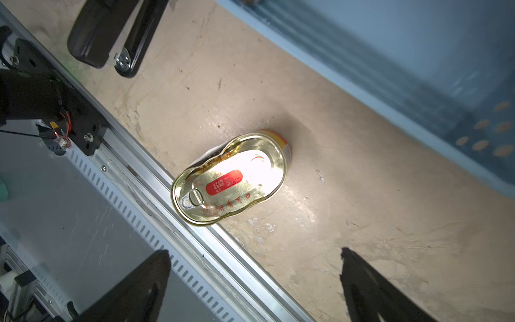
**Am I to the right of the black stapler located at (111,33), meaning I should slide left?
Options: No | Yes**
Yes

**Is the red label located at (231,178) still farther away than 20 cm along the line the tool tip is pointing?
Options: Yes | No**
No

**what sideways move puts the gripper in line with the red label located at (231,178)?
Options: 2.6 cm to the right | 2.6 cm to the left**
2.6 cm to the left

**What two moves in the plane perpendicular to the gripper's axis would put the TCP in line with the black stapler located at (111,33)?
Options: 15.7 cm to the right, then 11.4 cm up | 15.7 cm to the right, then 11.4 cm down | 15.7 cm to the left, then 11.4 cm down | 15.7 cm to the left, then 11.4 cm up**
15.7 cm to the left, then 11.4 cm up

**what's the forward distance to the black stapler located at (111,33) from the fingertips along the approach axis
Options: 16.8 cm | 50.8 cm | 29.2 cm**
16.8 cm

